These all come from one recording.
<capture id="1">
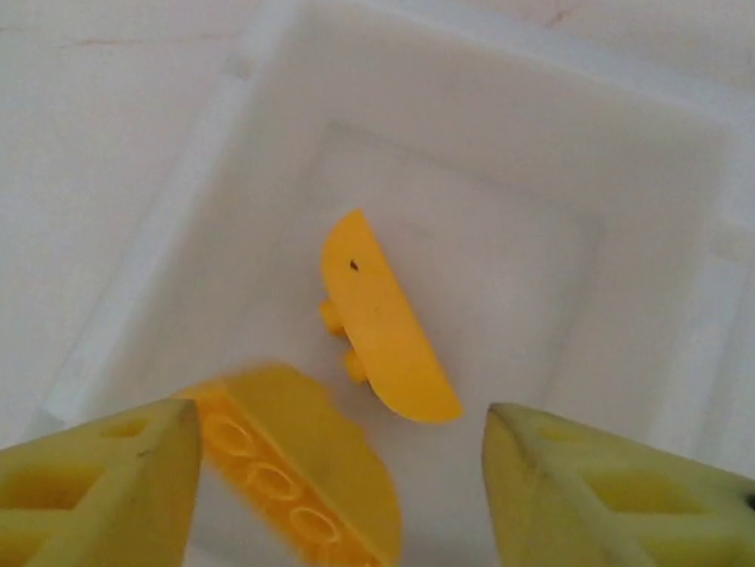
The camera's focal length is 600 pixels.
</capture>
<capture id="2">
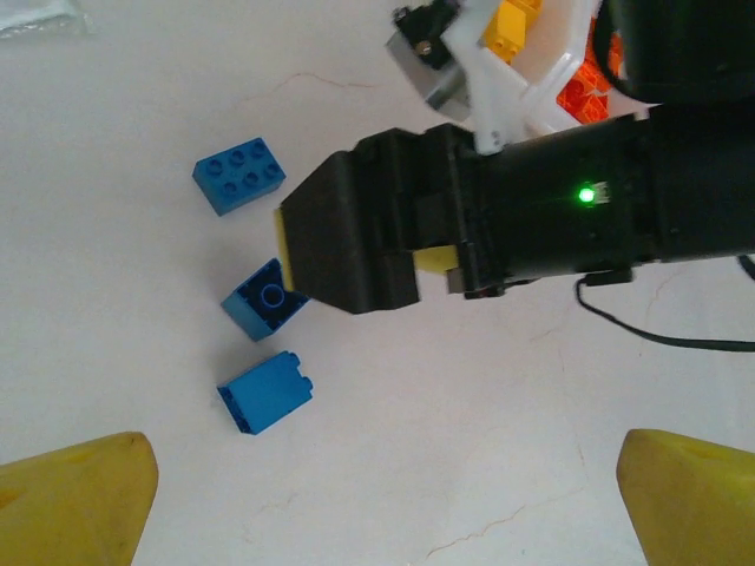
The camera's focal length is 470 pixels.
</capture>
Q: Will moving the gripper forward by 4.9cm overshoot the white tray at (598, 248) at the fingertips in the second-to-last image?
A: No.
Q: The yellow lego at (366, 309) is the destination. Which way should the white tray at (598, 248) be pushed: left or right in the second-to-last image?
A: Left.
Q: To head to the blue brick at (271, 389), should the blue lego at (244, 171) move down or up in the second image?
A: Down.
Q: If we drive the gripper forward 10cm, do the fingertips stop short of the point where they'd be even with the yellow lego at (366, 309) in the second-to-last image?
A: No.
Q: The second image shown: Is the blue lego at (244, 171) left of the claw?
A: Yes.
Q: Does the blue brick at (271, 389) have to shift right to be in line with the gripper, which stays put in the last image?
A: Yes.
